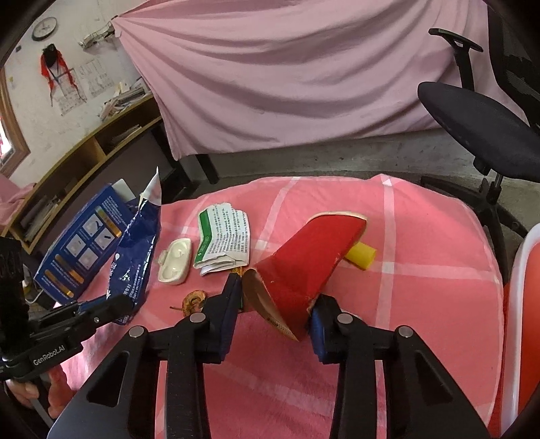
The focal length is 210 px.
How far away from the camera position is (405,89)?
0.526m

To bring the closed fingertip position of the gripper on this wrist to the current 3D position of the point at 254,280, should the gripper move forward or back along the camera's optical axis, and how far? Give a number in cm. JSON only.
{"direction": "back", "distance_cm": 2.6}

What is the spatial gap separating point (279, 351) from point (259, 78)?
0.913 m

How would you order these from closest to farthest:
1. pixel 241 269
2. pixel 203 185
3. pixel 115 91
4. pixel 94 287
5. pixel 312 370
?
1. pixel 312 370
2. pixel 241 269
3. pixel 94 287
4. pixel 115 91
5. pixel 203 185

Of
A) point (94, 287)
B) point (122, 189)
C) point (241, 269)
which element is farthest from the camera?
point (122, 189)

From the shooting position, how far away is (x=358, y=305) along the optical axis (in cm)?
11.7

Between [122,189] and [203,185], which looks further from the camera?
[203,185]

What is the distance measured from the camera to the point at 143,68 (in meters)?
0.698

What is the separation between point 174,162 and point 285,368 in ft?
4.991

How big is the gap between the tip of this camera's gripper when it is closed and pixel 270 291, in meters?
0.036

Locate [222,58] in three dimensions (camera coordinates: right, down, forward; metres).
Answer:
(-0.192, -0.718, 0.661)

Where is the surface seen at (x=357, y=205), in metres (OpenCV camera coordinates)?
(0.081, -0.018, 0.175)

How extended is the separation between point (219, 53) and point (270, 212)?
876 millimetres

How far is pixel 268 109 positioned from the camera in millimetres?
803

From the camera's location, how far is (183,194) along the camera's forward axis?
1.404 m

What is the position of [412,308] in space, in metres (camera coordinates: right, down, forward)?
(0.091, 0.052, 0.099)

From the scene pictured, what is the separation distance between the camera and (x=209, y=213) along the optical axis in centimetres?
20.2

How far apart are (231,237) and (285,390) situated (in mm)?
136

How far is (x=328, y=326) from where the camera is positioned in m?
0.075

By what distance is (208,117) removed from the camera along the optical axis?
0.891m

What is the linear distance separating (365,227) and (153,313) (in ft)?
0.589

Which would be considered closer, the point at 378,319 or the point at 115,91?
the point at 378,319

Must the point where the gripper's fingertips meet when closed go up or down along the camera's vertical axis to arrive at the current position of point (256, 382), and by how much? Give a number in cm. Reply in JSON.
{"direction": "down", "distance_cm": 5.6}

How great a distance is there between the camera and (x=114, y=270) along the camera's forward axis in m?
0.153

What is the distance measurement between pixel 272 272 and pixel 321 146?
3.266ft

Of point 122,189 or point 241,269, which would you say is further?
point 122,189

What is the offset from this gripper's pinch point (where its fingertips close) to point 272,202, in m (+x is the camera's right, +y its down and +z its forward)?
(0.003, -0.059, 0.079)
